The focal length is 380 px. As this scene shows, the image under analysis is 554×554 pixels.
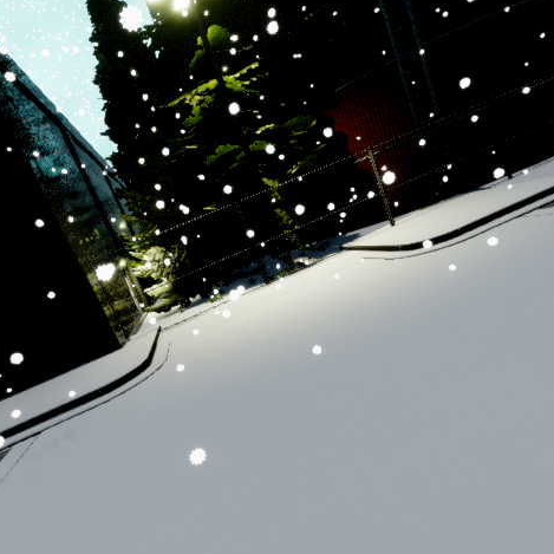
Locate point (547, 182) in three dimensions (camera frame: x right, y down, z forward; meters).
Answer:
(7.52, -2.56, 11.20)

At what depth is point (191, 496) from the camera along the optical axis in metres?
3.66

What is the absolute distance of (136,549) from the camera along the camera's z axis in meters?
3.20

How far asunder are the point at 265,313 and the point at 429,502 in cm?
754

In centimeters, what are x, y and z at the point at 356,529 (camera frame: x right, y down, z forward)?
(57, 185, 265)

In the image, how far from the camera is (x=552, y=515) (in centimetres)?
229

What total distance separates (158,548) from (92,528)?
1.13 meters

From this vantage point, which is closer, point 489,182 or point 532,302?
point 532,302

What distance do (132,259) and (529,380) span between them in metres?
25.7

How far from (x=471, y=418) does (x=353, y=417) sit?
115 cm

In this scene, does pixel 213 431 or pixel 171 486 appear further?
pixel 213 431

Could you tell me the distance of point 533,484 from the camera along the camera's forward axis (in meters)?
2.53

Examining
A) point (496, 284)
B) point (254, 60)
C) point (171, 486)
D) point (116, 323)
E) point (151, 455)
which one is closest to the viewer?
point (171, 486)

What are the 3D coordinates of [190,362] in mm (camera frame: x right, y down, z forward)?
(-1962, 1953, 8299)

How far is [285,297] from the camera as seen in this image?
1107 cm

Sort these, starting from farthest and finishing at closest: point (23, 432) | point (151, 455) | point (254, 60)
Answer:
point (254, 60) > point (23, 432) > point (151, 455)

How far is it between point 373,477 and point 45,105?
19560 mm

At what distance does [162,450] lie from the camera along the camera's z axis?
15.8 feet

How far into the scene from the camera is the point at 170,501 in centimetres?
370

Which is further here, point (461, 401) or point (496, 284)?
point (496, 284)

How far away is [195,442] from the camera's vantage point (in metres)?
4.71

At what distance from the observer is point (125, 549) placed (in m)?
3.25

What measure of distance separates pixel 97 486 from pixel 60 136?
18.6 meters
